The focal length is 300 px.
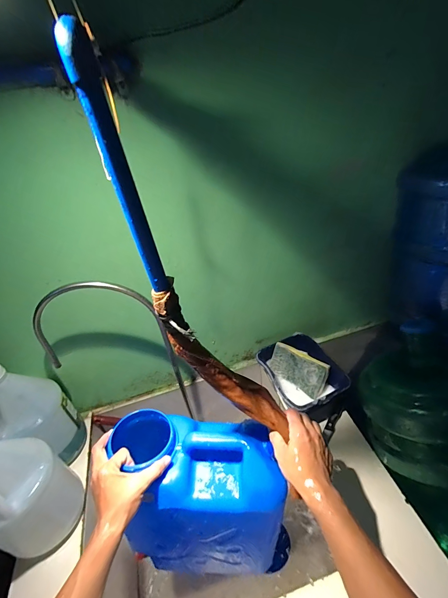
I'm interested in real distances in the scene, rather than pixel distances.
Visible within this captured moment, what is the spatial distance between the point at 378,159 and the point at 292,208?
0.678 ft

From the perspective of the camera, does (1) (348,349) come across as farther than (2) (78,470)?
Yes

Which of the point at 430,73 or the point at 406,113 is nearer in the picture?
the point at 430,73

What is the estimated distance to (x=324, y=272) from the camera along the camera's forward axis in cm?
79.8

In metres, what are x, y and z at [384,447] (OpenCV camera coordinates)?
(0.337, 0.311, 0.618)

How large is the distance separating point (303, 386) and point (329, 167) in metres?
0.53

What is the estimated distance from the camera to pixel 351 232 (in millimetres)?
746

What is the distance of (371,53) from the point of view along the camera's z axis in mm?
527

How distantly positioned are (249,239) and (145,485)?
20.53 inches

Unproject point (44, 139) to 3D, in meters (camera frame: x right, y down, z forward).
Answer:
(-0.265, -0.234, 0.435)

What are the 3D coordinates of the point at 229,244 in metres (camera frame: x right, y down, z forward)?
(0.013, -0.125, 0.675)

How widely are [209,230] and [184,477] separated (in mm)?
481

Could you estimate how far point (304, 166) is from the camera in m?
0.65

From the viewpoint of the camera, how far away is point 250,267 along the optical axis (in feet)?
2.38

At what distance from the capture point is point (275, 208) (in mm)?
680

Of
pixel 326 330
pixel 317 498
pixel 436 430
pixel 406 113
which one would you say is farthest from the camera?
pixel 326 330

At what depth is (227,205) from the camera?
63.4cm

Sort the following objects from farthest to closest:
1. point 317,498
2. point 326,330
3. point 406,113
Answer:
point 326,330, point 406,113, point 317,498

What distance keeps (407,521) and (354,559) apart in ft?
1.07

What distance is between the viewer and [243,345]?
2.783ft

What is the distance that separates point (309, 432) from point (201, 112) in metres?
0.57

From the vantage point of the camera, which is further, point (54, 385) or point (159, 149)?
point (54, 385)

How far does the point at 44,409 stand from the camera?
60.9cm
